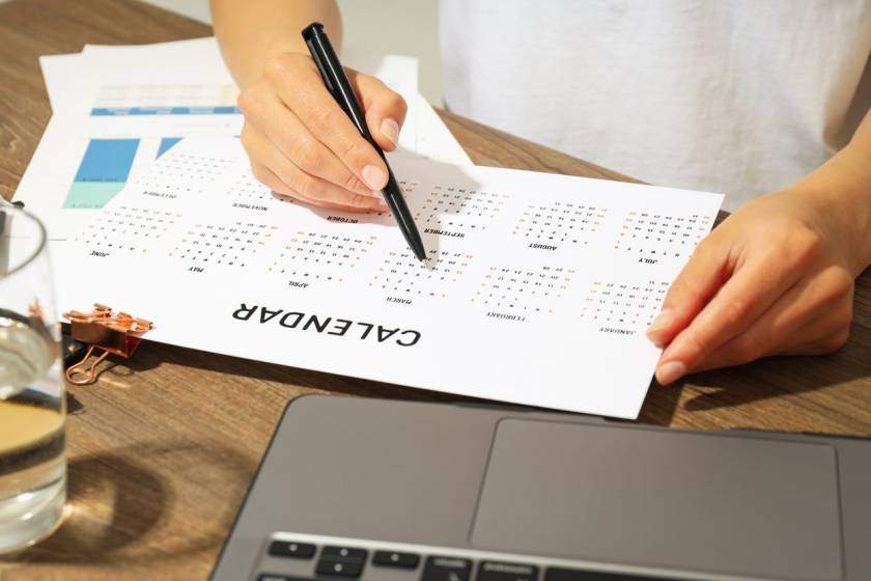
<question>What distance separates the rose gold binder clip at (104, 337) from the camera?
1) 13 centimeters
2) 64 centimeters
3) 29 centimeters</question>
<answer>2</answer>
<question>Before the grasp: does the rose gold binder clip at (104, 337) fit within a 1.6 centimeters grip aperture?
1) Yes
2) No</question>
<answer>2</answer>
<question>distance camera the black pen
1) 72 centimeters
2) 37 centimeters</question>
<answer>1</answer>
